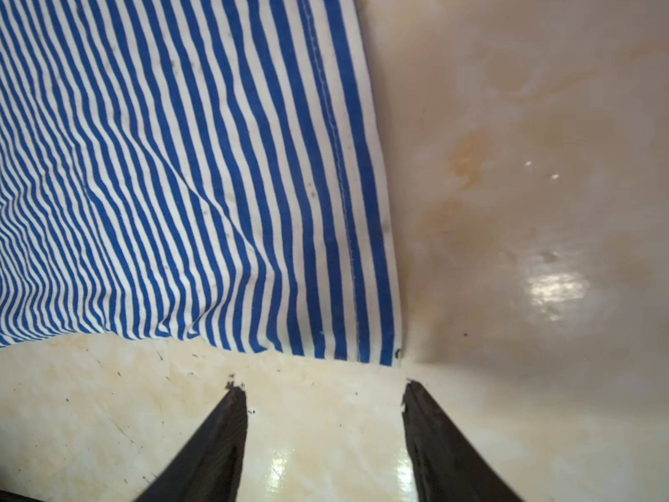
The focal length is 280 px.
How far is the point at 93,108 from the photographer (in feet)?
0.413

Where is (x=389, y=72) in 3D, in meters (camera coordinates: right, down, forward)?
(0.016, -0.051, 0.084)

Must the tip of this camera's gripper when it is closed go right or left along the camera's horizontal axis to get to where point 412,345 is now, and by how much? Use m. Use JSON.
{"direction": "right", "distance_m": 0.033}

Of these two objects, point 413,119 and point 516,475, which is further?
point 516,475

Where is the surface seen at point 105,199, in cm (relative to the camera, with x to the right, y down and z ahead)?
(-11.8, -2.5, 14.0)

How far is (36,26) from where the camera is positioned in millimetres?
124

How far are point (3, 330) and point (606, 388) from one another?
33.5 cm

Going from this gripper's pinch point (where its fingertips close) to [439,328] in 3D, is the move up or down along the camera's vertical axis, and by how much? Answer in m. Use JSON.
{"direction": "up", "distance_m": 0.021}

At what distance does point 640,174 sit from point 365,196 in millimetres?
71

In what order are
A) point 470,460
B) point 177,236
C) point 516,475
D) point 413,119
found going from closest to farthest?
point 470,460 < point 413,119 < point 516,475 < point 177,236

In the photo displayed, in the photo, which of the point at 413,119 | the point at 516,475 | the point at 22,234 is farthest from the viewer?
the point at 22,234

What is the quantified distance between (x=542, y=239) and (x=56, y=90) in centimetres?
21.6

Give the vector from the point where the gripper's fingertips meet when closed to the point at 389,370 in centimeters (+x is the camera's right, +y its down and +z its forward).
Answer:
(2.6, -0.3, 1.8)

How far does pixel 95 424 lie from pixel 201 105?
24.7 cm

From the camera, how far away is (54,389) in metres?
0.223

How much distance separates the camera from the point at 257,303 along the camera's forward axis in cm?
12.3

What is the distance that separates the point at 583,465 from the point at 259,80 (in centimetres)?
16.5

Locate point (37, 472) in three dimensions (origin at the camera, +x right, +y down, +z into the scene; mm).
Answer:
(-310, 216, 290)

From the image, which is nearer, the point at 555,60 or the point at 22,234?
the point at 555,60

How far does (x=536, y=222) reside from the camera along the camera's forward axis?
0.083 meters

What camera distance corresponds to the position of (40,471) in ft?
0.937

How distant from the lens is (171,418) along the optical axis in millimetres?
177

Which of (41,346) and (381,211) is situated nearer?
(381,211)

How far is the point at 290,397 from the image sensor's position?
0.137m

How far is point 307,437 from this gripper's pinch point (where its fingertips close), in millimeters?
59

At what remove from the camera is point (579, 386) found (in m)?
0.093
